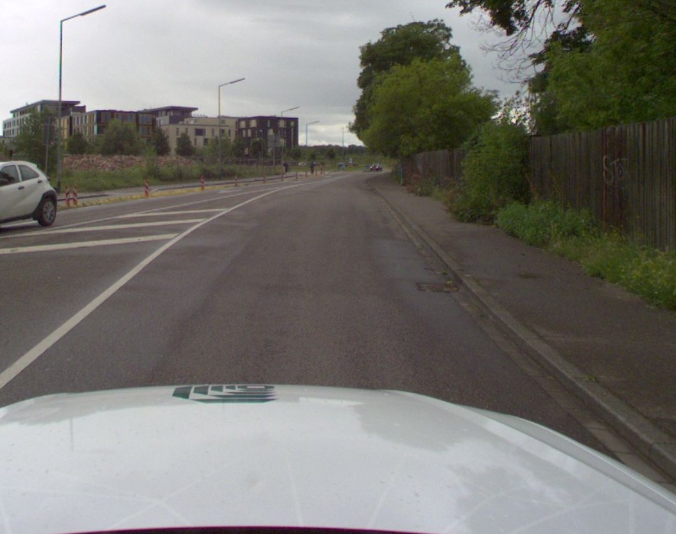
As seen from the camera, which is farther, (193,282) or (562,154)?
(562,154)

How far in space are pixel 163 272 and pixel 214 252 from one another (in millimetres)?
2150

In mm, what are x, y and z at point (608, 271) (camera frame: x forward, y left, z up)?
(8727, -3254, 28)

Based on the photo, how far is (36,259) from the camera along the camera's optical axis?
27.9 feet

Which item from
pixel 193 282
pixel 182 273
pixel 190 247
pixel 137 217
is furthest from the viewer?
pixel 137 217

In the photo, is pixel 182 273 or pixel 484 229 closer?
pixel 182 273

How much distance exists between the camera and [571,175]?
41.5 feet

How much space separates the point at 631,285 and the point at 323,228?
7783 millimetres

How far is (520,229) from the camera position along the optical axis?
12.7 m

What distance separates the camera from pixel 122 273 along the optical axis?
809 cm

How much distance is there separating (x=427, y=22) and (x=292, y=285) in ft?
191

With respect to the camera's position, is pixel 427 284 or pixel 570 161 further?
pixel 570 161

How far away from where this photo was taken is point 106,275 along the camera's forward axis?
777 cm

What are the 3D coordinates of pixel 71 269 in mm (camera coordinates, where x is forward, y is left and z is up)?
(8002, 3581, -88)

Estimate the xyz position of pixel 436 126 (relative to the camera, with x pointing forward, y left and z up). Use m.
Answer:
(39.97, -5.94, 8.70)

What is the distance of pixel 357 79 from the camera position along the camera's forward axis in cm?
6197

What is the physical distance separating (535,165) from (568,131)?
102cm

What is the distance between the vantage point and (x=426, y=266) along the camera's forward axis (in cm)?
1013

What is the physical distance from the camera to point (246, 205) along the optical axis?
21.0 m

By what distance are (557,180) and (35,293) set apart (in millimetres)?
10424

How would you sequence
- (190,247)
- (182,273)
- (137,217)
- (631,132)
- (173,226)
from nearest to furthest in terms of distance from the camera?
(182,273)
(631,132)
(190,247)
(173,226)
(137,217)

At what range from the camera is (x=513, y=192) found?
15523 mm

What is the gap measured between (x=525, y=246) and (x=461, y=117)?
33192 mm
